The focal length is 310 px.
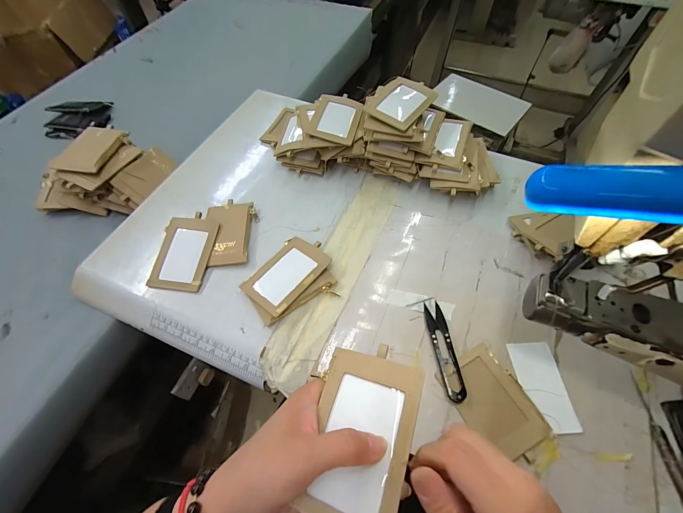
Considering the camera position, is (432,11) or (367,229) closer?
(367,229)

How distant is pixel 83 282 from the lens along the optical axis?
1.467 feet

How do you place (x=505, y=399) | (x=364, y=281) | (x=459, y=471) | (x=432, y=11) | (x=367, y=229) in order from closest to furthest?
(x=459, y=471)
(x=505, y=399)
(x=364, y=281)
(x=367, y=229)
(x=432, y=11)

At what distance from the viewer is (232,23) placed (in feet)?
3.091

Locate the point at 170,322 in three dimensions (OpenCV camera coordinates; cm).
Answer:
(-22.7, 8.9, 41.7)

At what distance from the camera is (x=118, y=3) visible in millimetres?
1542

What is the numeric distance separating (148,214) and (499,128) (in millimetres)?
1306

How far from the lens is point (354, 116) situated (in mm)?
510

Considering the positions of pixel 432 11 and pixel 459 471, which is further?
pixel 432 11

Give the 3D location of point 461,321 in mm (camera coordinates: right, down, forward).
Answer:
(157, 84, 408)

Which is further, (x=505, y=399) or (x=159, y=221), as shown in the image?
(x=159, y=221)

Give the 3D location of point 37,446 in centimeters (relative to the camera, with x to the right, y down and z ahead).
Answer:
(-38.0, 23.7, 39.0)

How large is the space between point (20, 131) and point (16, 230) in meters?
0.294

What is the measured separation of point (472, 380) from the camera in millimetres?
369

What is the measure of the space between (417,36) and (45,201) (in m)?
1.744

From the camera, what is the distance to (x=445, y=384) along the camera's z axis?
371 millimetres

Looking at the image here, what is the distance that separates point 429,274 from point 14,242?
692 millimetres

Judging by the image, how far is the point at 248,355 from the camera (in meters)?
0.392

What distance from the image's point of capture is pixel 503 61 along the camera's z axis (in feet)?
5.930

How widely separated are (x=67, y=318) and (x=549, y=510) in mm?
581

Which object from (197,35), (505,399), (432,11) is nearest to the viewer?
(505,399)

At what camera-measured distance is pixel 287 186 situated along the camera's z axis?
0.533 meters

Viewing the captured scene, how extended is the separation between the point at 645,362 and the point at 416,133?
0.368 metres
